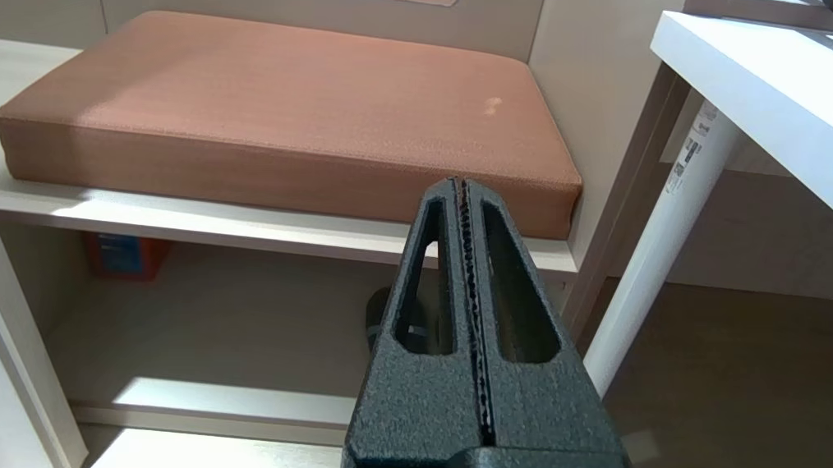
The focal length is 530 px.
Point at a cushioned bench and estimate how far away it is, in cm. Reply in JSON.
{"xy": [274, 103], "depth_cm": 66.1}
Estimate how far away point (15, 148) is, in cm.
58.9
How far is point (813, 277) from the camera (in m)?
1.30
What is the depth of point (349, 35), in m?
0.91
